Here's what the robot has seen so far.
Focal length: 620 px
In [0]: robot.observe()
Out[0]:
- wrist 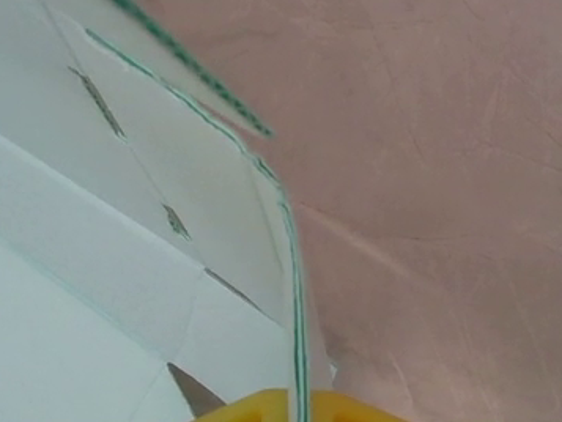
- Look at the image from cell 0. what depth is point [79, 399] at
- 0.205 m from the camera.
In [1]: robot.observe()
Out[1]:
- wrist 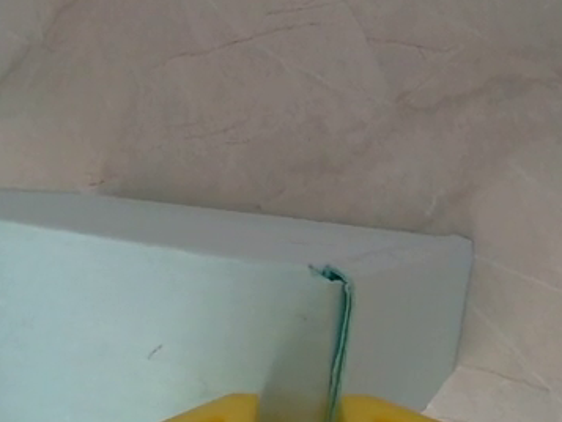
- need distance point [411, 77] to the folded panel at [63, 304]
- It's about 0.125 m.
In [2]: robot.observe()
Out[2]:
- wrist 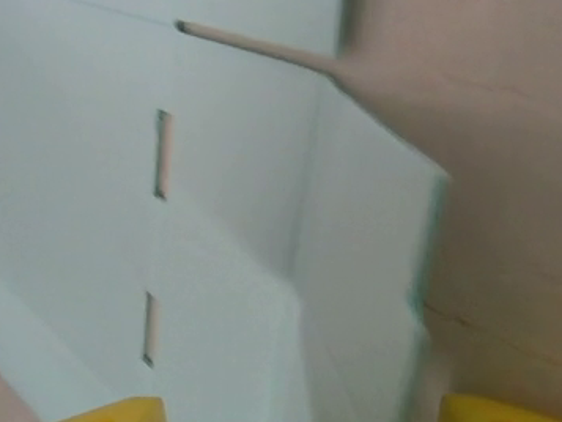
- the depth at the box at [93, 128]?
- Around 0.156 m.
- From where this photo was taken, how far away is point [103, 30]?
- Approximately 0.145 m.
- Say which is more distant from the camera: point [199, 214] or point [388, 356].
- Point [199, 214] is further away.
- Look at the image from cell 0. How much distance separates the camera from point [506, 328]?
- Close to 0.200 m.
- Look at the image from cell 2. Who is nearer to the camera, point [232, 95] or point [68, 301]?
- Point [232, 95] is nearer the lens.
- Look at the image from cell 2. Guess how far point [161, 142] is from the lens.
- I'd say 0.137 m.
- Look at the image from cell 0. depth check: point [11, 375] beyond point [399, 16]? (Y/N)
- N.
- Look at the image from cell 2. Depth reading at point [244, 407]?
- 0.132 m.
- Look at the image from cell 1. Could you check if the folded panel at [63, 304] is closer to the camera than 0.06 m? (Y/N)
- N.
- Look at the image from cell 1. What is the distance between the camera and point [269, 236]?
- Estimated at 0.134 m.
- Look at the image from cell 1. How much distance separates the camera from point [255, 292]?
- Point [255, 292] sits about 0.092 m away.
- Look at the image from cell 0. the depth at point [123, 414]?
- 0.201 m, roughly.
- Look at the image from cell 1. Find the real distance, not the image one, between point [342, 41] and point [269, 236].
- approx 0.093 m
